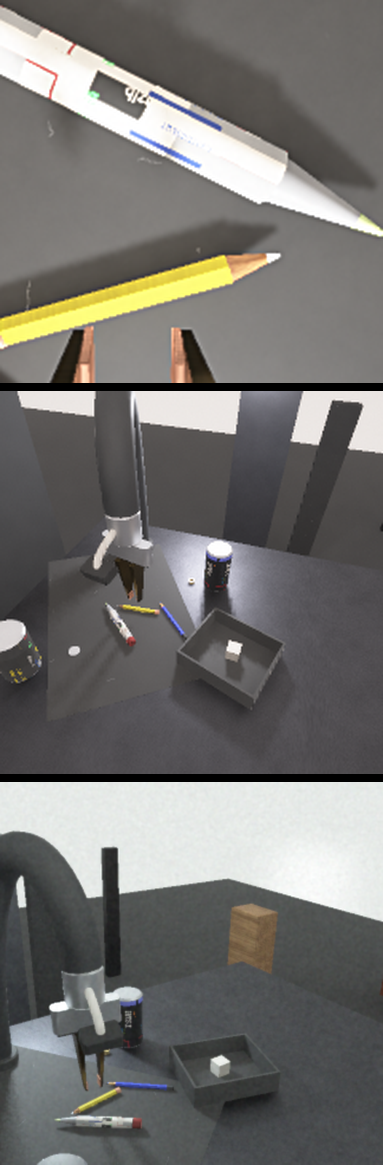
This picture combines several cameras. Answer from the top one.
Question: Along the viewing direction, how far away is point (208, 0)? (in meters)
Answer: 0.168 m

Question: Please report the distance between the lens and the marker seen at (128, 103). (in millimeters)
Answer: 157 mm

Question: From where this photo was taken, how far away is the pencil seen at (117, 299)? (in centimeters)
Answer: 18.0 cm

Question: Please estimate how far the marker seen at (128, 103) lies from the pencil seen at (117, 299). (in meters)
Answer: 0.065 m

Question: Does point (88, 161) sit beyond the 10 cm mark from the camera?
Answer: yes

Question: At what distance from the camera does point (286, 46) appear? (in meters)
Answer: 0.174 m

